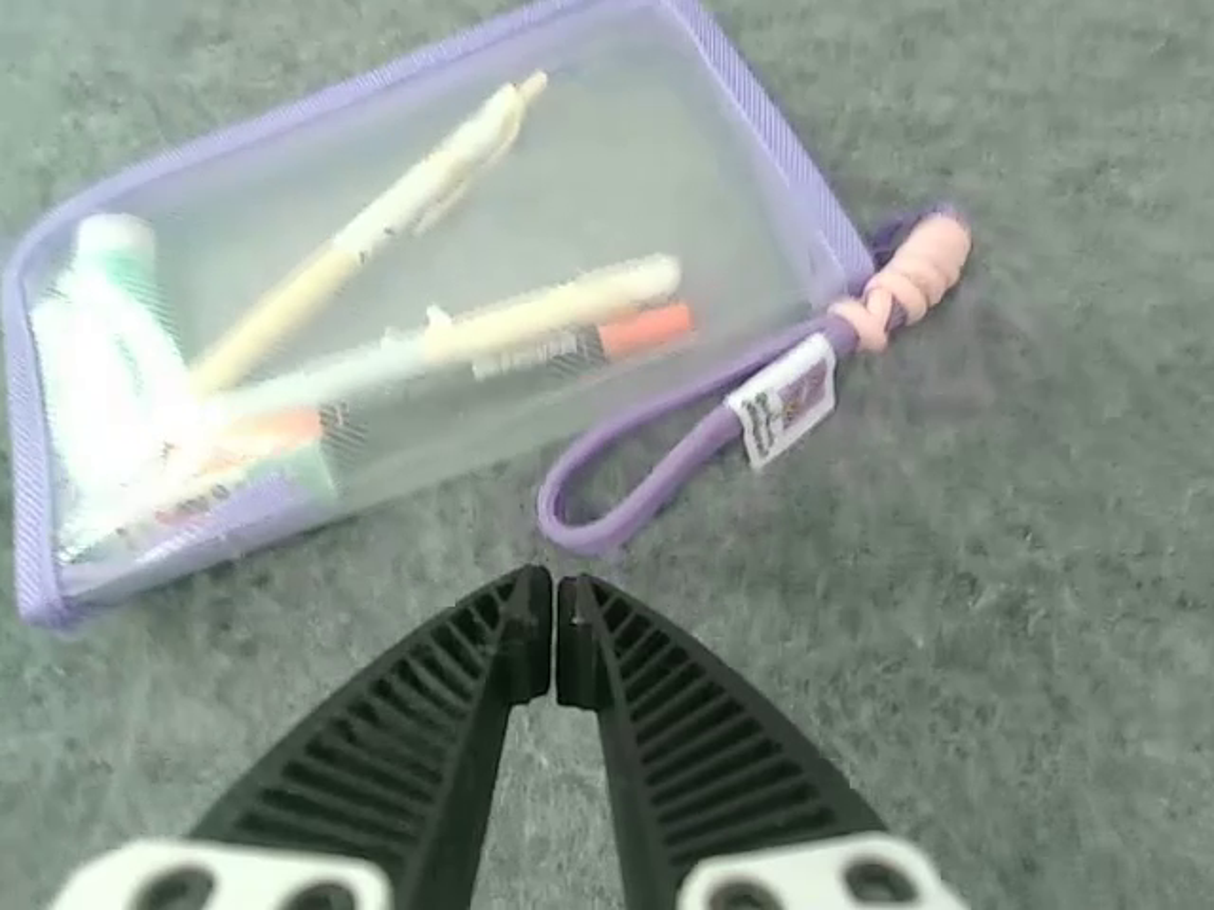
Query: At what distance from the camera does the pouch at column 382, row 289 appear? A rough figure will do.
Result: 24 cm
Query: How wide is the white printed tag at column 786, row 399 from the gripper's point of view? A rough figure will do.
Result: 3 cm
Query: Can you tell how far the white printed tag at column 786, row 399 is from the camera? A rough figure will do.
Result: 21 cm
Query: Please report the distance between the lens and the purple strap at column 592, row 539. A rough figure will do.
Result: 21 cm
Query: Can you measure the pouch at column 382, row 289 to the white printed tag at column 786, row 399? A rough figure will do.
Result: 12 cm
